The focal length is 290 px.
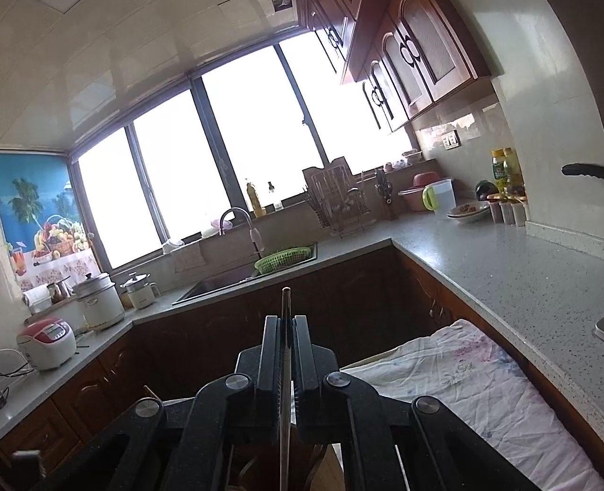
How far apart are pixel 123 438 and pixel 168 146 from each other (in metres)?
2.241

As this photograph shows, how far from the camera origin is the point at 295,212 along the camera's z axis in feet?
5.714

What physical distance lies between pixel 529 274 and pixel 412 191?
3.478 ft

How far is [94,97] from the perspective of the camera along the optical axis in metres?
1.449

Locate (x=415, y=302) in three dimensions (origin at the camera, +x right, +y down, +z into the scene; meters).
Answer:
(0.458, 0.226, 1.093)

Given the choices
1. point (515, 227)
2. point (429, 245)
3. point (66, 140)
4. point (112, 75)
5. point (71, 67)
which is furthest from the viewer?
point (66, 140)

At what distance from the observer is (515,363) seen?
1.161 ft

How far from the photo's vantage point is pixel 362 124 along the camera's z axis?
1824 mm

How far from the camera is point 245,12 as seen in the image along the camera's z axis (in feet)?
4.305

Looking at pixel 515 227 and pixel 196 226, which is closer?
pixel 515 227

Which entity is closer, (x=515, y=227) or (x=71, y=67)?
(x=515, y=227)

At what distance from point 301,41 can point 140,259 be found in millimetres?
2041

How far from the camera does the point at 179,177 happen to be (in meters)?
1.962

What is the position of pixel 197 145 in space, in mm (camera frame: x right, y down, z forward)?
(-739, -720, 1913)

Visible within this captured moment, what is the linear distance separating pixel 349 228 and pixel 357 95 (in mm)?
933

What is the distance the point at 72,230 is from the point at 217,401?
249.8cm

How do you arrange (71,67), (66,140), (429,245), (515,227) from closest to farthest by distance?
(515,227), (429,245), (71,67), (66,140)

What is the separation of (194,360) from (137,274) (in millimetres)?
929

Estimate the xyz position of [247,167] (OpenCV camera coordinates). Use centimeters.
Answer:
(-36.7, -53.3, 191.6)

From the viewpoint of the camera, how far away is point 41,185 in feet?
4.965

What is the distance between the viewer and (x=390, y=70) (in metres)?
1.078

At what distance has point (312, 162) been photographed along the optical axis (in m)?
1.890
